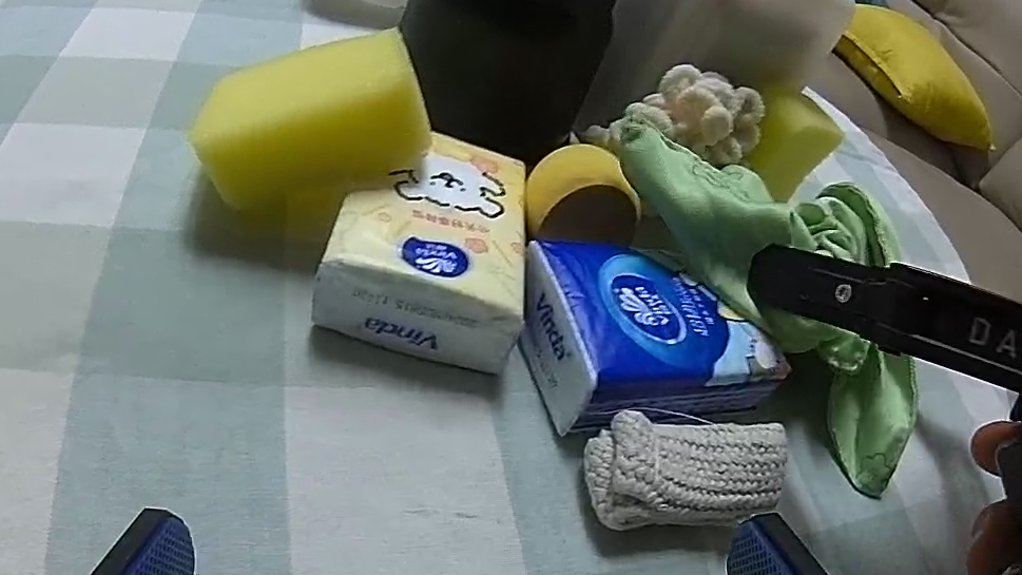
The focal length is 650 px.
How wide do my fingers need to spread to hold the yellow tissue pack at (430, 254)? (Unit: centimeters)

4.9 centimeters or so.

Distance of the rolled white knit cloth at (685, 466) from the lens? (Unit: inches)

I'd say 5.9 inches.

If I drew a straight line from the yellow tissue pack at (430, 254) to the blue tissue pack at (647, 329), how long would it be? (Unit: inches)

Approximately 2.4 inches.

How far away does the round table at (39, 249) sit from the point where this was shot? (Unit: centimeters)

About 15.6 centimeters.

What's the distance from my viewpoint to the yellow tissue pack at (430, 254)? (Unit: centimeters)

Estimated at 16.0 centimeters.

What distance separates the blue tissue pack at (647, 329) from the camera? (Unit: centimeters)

Its depth is about 16.7 centimeters.

